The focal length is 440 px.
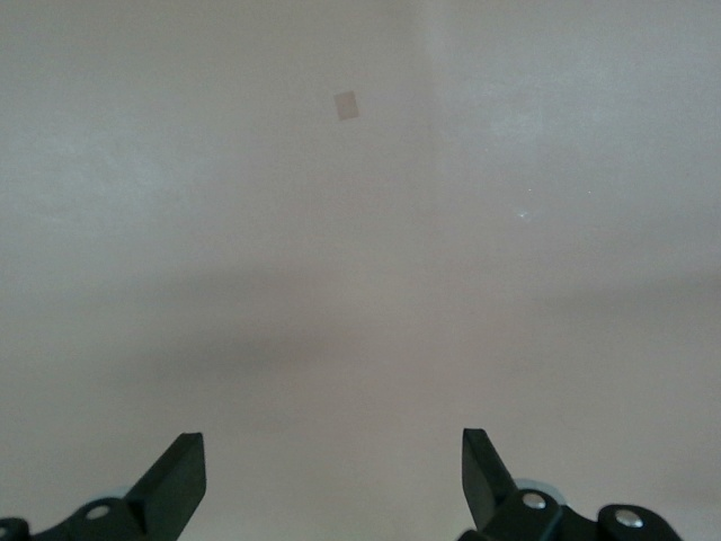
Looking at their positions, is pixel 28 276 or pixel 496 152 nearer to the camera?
pixel 496 152

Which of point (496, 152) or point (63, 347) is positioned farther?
point (63, 347)

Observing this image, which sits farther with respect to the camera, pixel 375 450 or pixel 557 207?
pixel 375 450

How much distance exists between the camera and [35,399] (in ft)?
1.95

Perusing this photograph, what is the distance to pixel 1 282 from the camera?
1.838 feet

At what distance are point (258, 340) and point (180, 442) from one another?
0.44 m

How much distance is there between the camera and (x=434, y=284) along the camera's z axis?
0.55 meters

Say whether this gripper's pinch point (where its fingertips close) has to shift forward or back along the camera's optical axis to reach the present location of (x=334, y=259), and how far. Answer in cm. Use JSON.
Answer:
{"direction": "forward", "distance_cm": 37.9}

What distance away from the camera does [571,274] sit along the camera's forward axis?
538 millimetres

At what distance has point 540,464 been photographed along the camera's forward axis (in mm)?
593

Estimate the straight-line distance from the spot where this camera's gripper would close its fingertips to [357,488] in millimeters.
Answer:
503

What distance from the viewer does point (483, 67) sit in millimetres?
492

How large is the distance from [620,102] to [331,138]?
1.095ft

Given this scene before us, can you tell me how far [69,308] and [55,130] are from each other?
223 millimetres

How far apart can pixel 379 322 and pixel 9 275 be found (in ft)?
1.58

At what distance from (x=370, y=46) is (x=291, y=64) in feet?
0.30

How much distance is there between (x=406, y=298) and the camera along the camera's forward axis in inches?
21.67

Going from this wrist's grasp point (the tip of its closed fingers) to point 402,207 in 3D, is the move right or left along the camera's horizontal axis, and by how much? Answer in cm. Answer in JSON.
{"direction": "right", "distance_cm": 5.7}

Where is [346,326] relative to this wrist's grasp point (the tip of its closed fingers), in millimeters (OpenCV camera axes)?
(-12, 3, 396)

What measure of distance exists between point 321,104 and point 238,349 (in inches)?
12.78

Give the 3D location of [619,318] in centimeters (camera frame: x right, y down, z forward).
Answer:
(32.2, 5.4, 54.7)

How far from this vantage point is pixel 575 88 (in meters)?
0.49

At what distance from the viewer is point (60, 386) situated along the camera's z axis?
589mm

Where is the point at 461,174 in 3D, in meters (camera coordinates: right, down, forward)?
(0.115, -0.120, 0.517)

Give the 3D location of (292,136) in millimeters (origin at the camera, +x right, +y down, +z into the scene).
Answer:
(-85, -163, 514)
